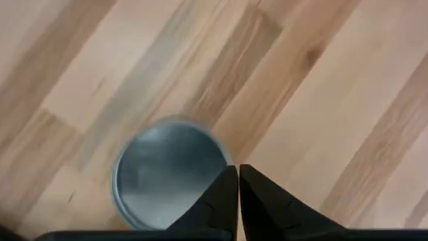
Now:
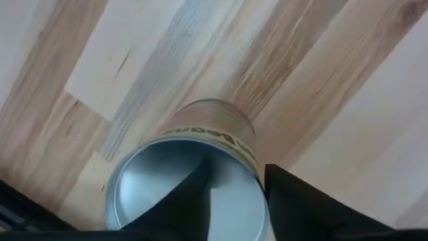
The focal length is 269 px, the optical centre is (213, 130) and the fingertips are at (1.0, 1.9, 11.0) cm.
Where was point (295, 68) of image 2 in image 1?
[238, 91]
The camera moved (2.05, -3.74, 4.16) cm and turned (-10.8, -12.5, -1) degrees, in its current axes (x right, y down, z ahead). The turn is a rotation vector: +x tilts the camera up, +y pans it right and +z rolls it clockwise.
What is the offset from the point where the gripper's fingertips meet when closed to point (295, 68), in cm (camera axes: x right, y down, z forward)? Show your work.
In image 1: (238, 91)
Lens distortion: small
With the camera's turn undone = (238, 91) rotated by (10.8, 12.5, 1) degrees = (304, 35)
Parallax in y = 35 - 68 = -33 px
Pixels from centre = 35 - 130 = -95 px
Depth = (focal length * move down - pixels from centre * move ahead) / parallax = (269 * (-3.74) - (-95) * 4.16) / (-33) = (-1006.06 - (-395.2)) / (-33) = -610.86 / (-33) = 18.5 cm
Right of the camera = (x - centre x) * depth / focal length = (295 - 213) * 18.5 / 269 = 5.6 cm
Down from the camera = (y - centre y) * depth / focal length = (68 - 130) * 18.5 / 269 = -4.3 cm
From the fingertips = (right, down, depth) - fingertips = (5.6, -4.3, 18.5) - (1.0, 1.9, 11.0) = (4.6, -6.2, 7.5) cm
Between the fingers? no
